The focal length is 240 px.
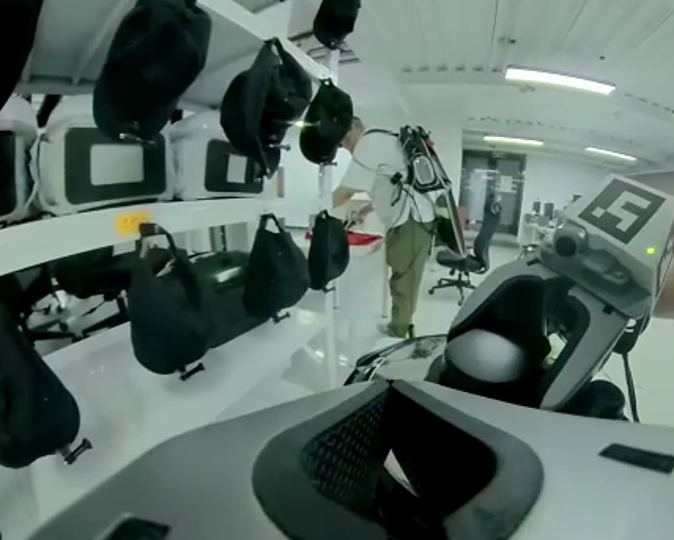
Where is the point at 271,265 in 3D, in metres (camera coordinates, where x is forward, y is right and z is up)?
(0.521, -0.141, 0.010)

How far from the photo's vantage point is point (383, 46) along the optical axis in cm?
212.4

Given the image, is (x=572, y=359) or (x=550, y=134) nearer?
(x=572, y=359)

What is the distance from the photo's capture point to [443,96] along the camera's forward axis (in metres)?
3.023

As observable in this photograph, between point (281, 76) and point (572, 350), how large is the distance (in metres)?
0.629

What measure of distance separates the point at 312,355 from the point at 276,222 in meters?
0.652

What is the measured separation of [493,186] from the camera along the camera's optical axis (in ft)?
13.109

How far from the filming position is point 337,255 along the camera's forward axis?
29.98 inches

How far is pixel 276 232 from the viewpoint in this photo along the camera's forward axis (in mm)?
546

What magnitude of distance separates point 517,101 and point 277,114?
164.97 inches

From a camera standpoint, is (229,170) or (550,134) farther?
(550,134)

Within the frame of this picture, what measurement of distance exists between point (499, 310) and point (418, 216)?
110.4 centimetres

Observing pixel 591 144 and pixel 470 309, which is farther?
pixel 591 144

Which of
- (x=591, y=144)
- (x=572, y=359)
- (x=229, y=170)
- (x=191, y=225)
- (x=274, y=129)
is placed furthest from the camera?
(x=591, y=144)

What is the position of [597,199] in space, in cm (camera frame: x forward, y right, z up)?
(12.1, 21.2, 5.9)

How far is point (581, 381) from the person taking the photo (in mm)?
87

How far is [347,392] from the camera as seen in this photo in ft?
0.311

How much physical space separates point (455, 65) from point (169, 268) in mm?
3655

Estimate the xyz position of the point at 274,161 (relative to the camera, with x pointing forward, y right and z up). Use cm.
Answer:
(54.7, -15.5, 25.7)

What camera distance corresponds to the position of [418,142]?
1095 mm

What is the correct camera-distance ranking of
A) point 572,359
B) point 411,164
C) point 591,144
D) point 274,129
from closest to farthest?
point 572,359 < point 274,129 < point 411,164 < point 591,144

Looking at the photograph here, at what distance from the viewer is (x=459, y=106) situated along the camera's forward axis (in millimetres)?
3263

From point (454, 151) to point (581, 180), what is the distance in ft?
9.203
